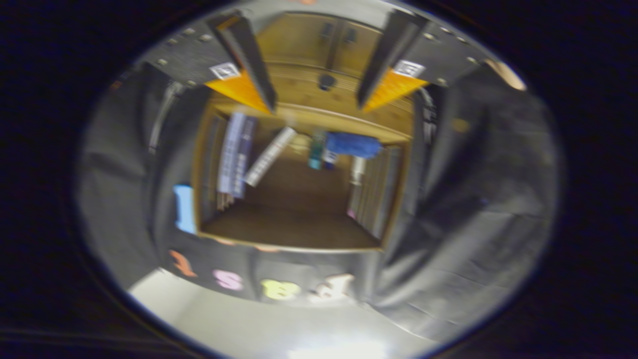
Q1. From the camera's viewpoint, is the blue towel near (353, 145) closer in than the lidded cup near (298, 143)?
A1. Yep

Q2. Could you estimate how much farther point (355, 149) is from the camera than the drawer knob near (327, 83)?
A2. 18.1 centimetres

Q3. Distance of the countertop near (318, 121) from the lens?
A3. 41.8 centimetres

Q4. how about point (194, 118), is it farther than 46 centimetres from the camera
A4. Yep

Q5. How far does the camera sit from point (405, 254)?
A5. 70.9 centimetres

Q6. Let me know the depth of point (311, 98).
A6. 33.2 centimetres

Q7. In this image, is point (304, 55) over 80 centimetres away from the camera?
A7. Nope

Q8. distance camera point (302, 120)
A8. 42.8 centimetres

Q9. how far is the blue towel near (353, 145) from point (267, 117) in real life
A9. 26.8 centimetres

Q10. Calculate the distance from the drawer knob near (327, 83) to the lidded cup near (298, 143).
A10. 30.9 centimetres

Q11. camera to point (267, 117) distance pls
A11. 42.8 centimetres

